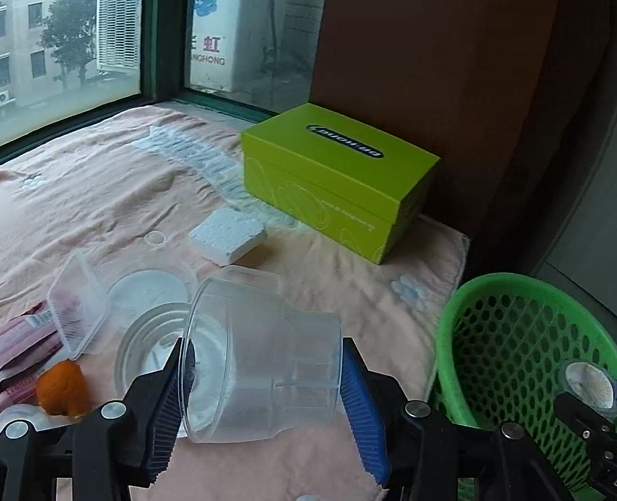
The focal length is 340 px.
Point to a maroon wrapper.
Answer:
(12,354)

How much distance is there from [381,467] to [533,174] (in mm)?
771

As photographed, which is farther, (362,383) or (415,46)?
(415,46)

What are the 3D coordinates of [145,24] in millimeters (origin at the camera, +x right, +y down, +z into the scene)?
(-356, -534, 594)

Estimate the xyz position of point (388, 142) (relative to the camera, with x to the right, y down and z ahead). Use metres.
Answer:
(0.101, -0.133, 0.399)

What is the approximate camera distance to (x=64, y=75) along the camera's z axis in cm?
50.2

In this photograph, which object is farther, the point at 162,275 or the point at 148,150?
the point at 148,150

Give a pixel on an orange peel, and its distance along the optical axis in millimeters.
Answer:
(62,388), 177 millimeters

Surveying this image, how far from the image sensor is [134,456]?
57mm

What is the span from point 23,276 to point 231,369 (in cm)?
31.4

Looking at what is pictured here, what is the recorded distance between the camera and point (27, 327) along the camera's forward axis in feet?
0.665

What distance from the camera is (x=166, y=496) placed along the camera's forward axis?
16.0 centimetres

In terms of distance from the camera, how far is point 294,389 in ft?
0.337

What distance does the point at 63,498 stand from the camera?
0.435 ft

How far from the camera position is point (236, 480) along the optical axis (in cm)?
18.0

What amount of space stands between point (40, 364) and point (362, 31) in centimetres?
51.1

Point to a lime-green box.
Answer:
(335,178)

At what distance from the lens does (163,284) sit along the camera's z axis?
29.5 cm

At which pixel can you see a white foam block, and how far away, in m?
(228,236), 0.324 m

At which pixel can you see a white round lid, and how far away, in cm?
[147, 343], 22.3 cm

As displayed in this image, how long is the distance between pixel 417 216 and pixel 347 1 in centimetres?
30.5

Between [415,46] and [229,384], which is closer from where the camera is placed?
[229,384]

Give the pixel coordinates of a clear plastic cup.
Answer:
(263, 365)
